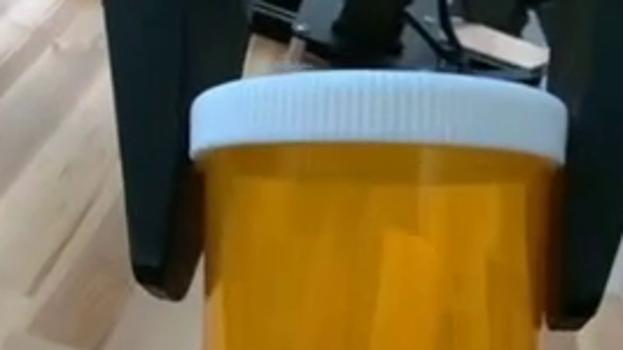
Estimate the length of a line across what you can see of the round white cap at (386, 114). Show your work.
Physical span ≈ 4.2 cm
Opposite edges: (192, 112), (565, 117)
Span in pixels = sqrt((565 - 192)^2 + (117 - 112)^2) = 373 px
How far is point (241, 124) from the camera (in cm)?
8.2
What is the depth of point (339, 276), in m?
0.078
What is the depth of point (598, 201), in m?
0.090
